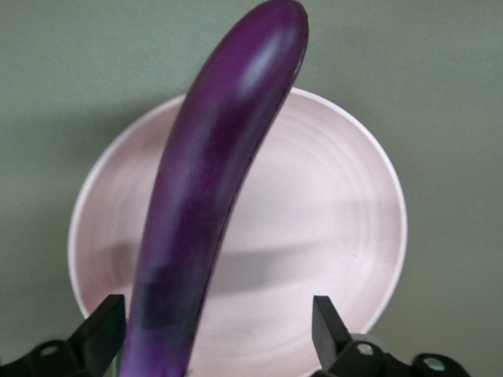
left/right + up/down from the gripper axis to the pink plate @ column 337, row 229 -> Right 0.072 m, then up 0.029 m
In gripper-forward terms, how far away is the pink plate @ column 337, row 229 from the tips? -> About 0.042 m
